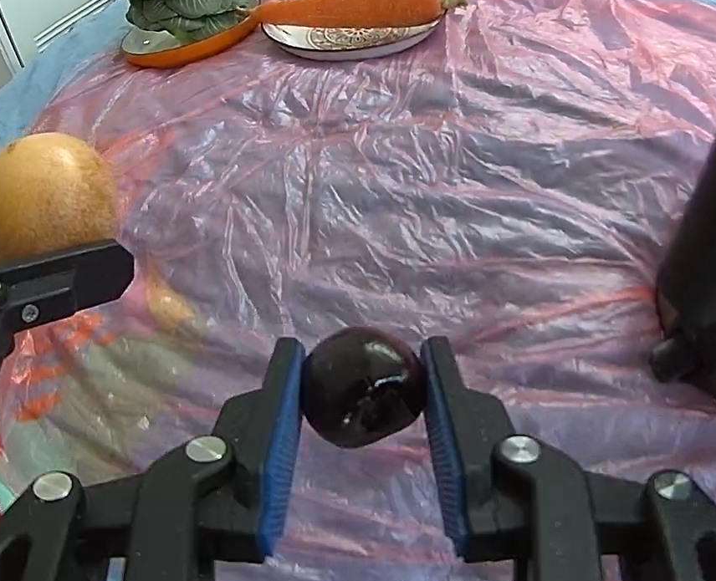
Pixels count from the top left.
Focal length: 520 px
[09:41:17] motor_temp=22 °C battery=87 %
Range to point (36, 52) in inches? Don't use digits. Thirty-five inches
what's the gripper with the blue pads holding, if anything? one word plum
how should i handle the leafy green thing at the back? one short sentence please hold it gently around its base so the leaves don't tear.
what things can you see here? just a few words dark round fruit, yellowish round fruit, carrot, leafy greens, plates, plastic sheet
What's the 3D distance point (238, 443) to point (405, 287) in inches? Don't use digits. Eight inches
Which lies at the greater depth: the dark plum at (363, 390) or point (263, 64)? Point (263, 64)
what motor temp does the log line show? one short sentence the log shows a motor temp of 22 °c.
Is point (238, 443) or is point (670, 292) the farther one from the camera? Point (670, 292)
